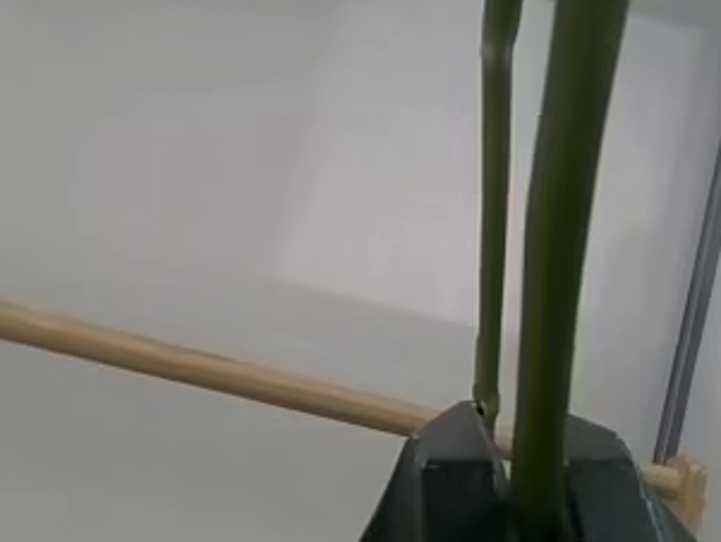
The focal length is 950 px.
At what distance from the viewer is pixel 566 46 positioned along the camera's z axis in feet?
0.192

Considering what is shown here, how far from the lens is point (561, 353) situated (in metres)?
0.069

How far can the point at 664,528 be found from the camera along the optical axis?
0.221 feet

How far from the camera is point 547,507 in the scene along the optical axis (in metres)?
0.070

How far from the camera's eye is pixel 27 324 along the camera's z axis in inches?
27.51

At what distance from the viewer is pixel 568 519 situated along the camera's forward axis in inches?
2.69

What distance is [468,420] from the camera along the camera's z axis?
81 millimetres

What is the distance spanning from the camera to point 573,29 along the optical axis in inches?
2.28

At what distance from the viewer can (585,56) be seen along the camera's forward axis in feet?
0.190
